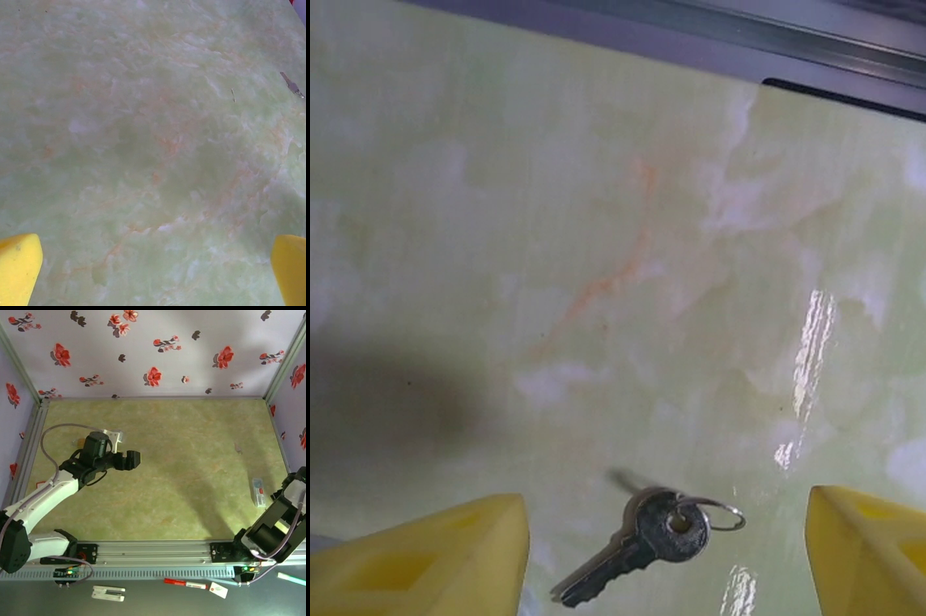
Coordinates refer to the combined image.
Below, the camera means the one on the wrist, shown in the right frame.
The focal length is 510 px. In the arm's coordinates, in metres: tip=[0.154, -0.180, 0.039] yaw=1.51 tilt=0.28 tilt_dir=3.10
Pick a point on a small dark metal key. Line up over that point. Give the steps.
Small dark metal key: at (635, 547)
Going straight down, the gripper lands at: (666, 445)
Gap right in the picture: about -0.009 m
Gap up in the picture: about -0.027 m
Picture right, in the arm's axes = (cos(yaw), sin(yaw)) = (cos(1.51), sin(1.51)) = (0.061, 0.998)
Picture up, in the arm's axes = (-sin(yaw), cos(yaw)) = (-0.998, 0.061)
Move = gap right * picture right + gap up * picture up = -0.009 * (0.061, 0.998) + (-0.027) * (-0.998, 0.061) = (0.026, -0.011) m
New position = tip + move = (0.154, -0.180) + (0.026, -0.011) = (0.180, -0.191) m
Distance to move = sqrt(0.026^2 + (-0.011)^2) = 0.028 m
Lined up to begin with (within 0.02 m)? 0.028 >= 0.02, so no
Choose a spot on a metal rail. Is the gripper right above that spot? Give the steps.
Metal rail: at (863, 59)
Going straight down, the gripper lands at: (666, 445)
Gap right in the picture: about 0.049 m
Gap up in the picture: about 0.090 m
Picture right, in the arm's axes = (cos(yaw), sin(yaw)) = (cos(1.51), sin(1.51)) = (0.061, 0.998)
Picture up, in the arm's axes = (-sin(yaw), cos(yaw)) = (-0.998, 0.061)
Move = gap right * picture right + gap up * picture up = 0.049 * (0.061, 0.998) + 0.090 * (-0.998, 0.061) = (-0.087, 0.054) m
New position = tip + move = (0.154, -0.180) + (-0.087, 0.054) = (0.067, -0.126) m
Distance to move = sqrt((-0.087)^2 + 0.054^2) = 0.102 m
Lined up (within 0.02 m)? 0.102 >= 0.02, so no
